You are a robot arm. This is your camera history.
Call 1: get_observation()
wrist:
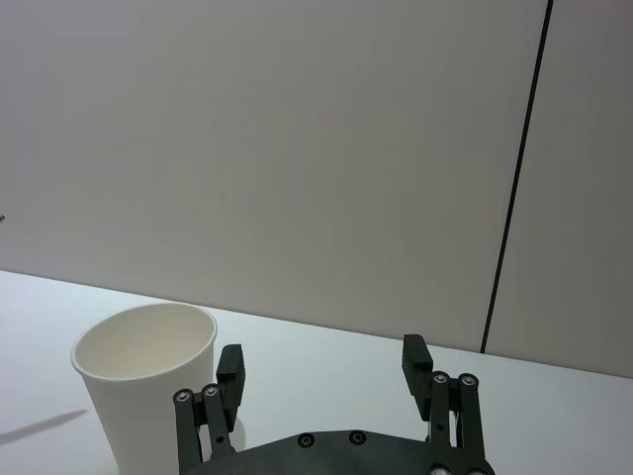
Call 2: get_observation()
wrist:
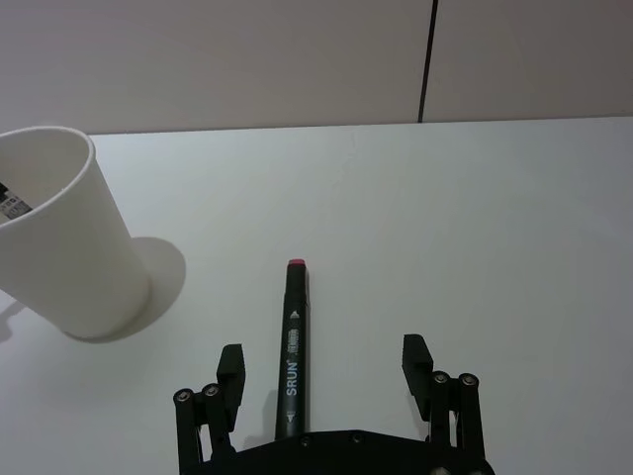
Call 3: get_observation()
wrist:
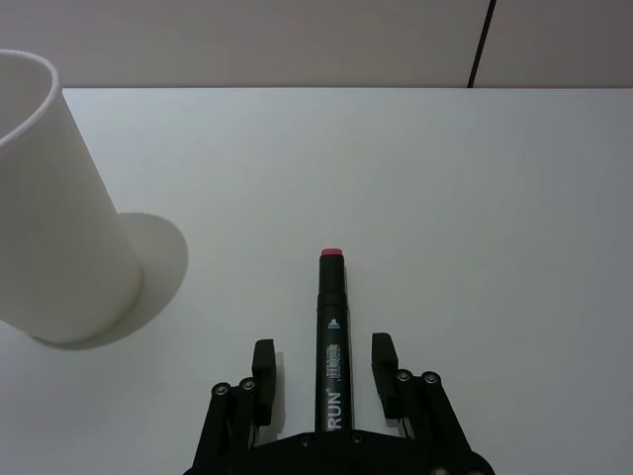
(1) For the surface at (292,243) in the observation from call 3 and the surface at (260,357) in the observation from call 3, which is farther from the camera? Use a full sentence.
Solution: Ranking the surface at (292,243) in the observation from call 3 and the surface at (260,357) in the observation from call 3 by depth, the farther comes out as the surface at (292,243) in the observation from call 3.
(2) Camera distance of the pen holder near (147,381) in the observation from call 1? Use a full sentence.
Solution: The camera sees the pen holder near (147,381) in the observation from call 1 at a depth of 0.221 meters.
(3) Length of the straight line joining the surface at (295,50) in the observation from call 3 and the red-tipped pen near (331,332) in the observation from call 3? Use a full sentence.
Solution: The distance from the surface at (295,50) in the observation from call 3 to the red-tipped pen near (331,332) in the observation from call 3 is 0.253 meters.
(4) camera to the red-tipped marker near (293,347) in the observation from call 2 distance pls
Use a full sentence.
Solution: From the look of it, the red-tipped marker near (293,347) in the observation from call 2 is 0.223 meters from the camera.
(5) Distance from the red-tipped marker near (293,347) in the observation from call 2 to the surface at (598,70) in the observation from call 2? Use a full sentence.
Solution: The red-tipped marker near (293,347) in the observation from call 2 lies at a distance from the surface at (598,70) in the observation from call 2 of about 0.375 meters.
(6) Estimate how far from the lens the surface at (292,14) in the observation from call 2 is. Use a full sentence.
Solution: The estimated depth of the surface at (292,14) in the observation from call 2 from the camera is 0.334 meters.
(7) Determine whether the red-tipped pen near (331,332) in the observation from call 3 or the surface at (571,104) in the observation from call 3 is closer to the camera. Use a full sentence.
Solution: Of the red-tipped pen near (331,332) in the observation from call 3 and the surface at (571,104) in the observation from call 3, the camera is closer to the red-tipped pen near (331,332) in the observation from call 3.
